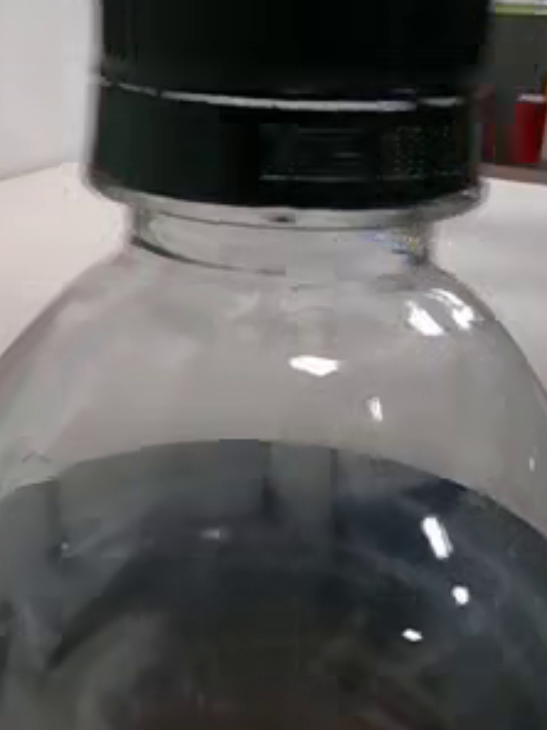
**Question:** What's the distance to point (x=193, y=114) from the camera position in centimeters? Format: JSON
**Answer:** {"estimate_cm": 6.9}

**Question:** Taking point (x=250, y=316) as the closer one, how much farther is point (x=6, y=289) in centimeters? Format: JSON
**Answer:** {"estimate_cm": 48.7}

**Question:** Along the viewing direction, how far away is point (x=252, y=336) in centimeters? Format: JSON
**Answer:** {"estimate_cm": 7.4}

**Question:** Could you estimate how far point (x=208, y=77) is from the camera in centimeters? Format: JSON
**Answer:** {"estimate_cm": 6.8}

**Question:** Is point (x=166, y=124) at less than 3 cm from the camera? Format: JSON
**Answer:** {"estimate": false}

